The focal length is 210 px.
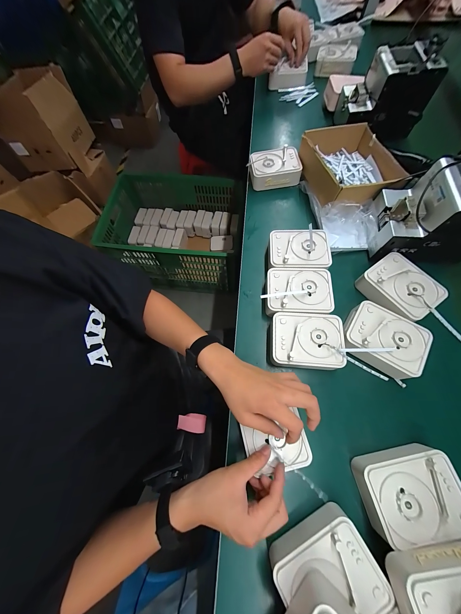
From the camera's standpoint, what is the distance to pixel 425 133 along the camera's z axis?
3.698 ft

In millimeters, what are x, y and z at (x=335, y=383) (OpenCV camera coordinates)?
(196, 143, 387)

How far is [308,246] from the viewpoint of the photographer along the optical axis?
1.487ft

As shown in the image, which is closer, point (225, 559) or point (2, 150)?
point (225, 559)

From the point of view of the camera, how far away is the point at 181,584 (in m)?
0.447

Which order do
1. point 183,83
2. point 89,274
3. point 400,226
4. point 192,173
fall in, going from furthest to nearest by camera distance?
point 192,173 → point 183,83 → point 400,226 → point 89,274

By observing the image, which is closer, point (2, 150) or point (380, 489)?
point (380, 489)

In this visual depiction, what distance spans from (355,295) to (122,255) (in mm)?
977

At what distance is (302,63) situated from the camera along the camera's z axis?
0.730 m

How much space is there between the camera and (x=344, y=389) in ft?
1.255

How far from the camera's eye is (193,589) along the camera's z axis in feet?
1.397

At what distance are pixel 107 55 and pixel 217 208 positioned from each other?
1226 millimetres

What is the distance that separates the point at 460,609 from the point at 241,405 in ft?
0.973

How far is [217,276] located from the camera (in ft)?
3.561

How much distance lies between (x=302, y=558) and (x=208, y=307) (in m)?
1.015

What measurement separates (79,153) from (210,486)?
1867 millimetres

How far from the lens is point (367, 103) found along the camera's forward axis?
566 millimetres

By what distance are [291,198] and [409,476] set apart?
0.604m

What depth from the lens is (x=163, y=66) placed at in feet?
2.219

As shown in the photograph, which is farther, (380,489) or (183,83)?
(183,83)

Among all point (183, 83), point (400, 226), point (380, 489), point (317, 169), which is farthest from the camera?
point (183, 83)

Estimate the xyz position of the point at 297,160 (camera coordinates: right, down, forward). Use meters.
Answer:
(0.178, -0.391, 0.562)

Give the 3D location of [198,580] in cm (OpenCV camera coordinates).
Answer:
(-6.8, 59.0, 43.8)
